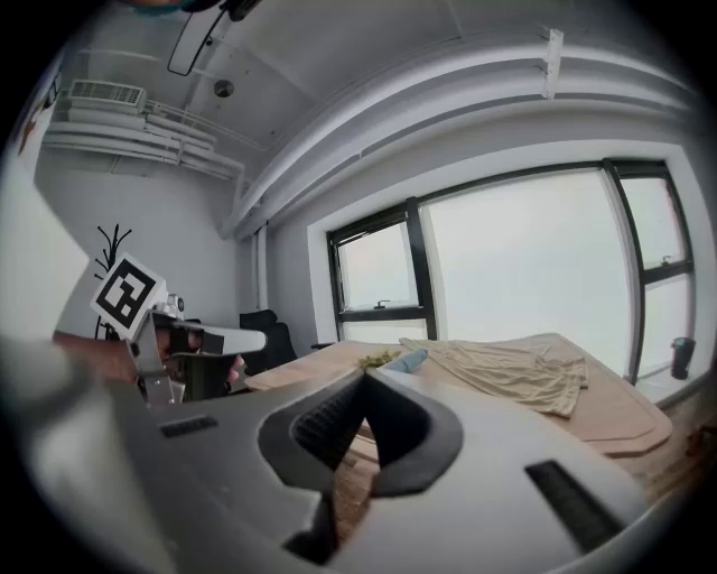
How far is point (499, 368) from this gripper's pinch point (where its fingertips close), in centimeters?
65.2

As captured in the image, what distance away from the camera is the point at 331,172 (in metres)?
1.199

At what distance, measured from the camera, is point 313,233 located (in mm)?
1600

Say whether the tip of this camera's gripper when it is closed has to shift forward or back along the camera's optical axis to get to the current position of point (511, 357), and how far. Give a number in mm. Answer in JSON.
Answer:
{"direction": "forward", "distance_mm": 403}

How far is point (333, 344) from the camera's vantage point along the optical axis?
3.981ft

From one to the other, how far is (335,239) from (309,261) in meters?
0.396

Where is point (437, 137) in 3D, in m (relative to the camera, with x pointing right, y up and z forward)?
(0.500, 0.981, 0.858)

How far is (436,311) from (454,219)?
0.715 meters

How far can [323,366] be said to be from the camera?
2.683ft

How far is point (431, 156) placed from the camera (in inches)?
35.13

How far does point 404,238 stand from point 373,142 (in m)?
0.757

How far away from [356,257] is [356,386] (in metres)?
1.604

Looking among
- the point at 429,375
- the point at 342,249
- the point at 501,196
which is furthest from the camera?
the point at 342,249

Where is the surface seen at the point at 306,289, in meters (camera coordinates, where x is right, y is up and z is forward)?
(-0.521, -0.048, 1.532)

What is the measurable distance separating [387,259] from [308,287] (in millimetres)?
758

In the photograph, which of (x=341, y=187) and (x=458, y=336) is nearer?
(x=458, y=336)

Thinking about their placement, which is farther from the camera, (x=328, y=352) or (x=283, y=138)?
(x=283, y=138)

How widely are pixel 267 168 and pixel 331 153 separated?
501mm

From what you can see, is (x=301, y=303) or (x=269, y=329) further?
(x=301, y=303)

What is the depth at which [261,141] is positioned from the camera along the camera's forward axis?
1.679 metres

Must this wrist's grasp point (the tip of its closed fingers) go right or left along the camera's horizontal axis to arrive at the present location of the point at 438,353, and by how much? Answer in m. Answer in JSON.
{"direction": "right", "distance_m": 0.364}

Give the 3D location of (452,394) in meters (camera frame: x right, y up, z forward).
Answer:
(0.043, -0.052, 0.066)

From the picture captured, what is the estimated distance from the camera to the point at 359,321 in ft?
5.210

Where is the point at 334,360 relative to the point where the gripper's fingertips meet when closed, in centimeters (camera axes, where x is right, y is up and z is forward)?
(-14.8, -36.9, 78.0)

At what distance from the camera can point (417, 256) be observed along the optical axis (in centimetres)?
123.1

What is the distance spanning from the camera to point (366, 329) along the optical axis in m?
1.585

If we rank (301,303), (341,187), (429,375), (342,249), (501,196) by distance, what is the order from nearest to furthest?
(429,375), (501,196), (341,187), (301,303), (342,249)
